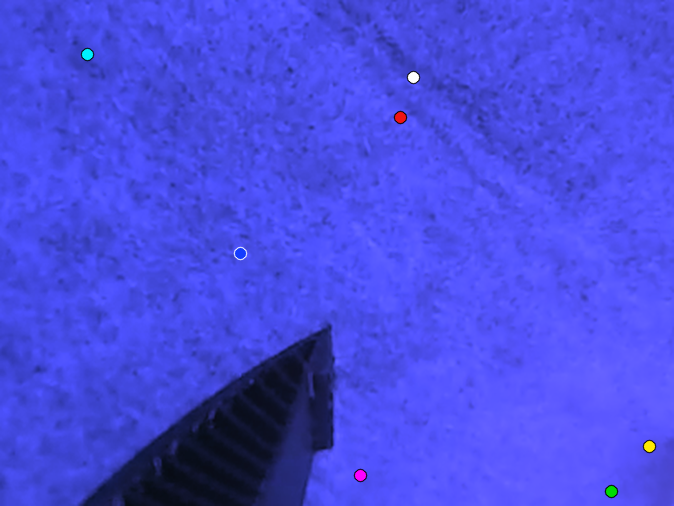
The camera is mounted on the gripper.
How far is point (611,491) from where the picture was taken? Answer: Around 0.118 meters
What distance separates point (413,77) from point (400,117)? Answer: Around 0.009 meters
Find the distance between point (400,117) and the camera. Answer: Around 0.128 meters
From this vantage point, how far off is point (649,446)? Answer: Around 0.120 meters
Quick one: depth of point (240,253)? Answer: Around 0.120 meters
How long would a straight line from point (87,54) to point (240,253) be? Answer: Around 0.042 meters
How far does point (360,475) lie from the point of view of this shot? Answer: Around 0.114 meters
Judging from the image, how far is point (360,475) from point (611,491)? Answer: Around 0.040 meters
